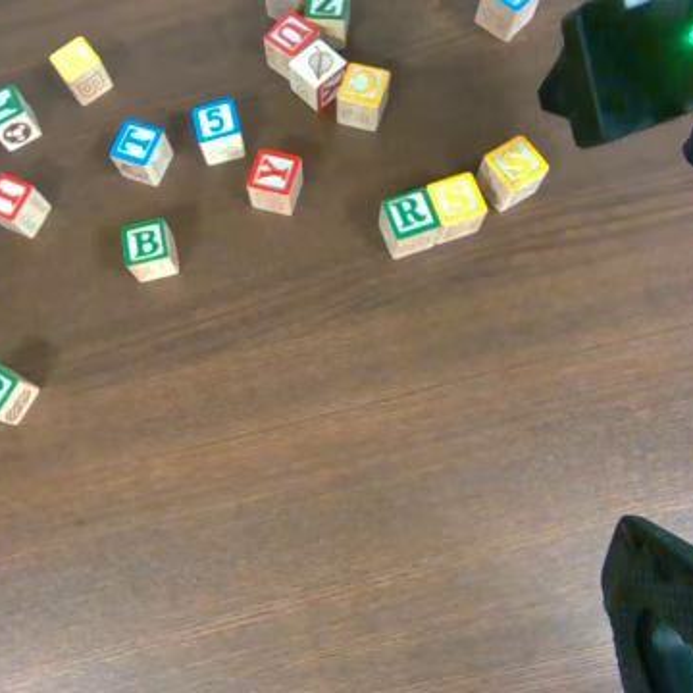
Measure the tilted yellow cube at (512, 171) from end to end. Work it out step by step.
Real size: about 3.7 cm
Endpoints: (499, 147), (528, 197)
Size in pixels = sqrt((528 - 499)^2 + (197 - 147)^2) = 58 px
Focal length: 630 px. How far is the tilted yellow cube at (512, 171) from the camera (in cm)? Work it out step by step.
Distance = focal length * real size / size in pixels = 630 * 3.7 / 58 = 40.2 cm
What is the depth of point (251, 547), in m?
0.389
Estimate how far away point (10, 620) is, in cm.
39.7
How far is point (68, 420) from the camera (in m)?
0.425
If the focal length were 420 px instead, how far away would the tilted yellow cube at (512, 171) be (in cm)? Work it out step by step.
Distance = focal length * real size / size in pixels = 420 * 3.7 / 58 = 26.8 cm
